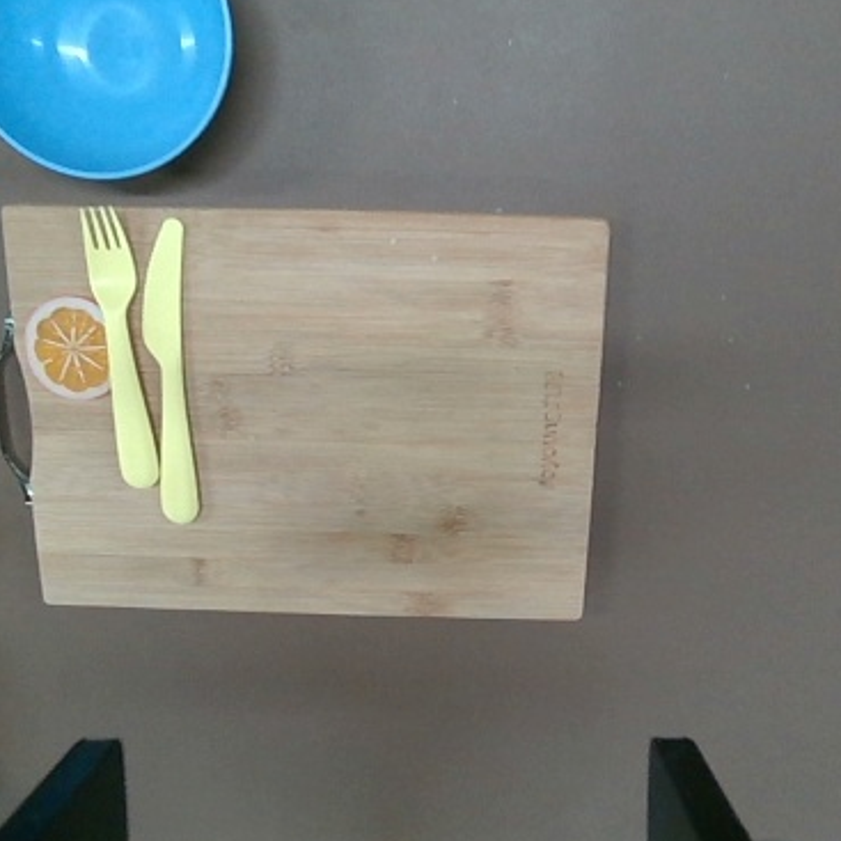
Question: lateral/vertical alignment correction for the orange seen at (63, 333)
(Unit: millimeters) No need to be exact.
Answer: left: 202 millimetres, then up: 83 millimetres

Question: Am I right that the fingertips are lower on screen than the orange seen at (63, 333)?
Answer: yes

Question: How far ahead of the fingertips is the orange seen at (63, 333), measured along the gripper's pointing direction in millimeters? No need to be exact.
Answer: roughly 334 millimetres

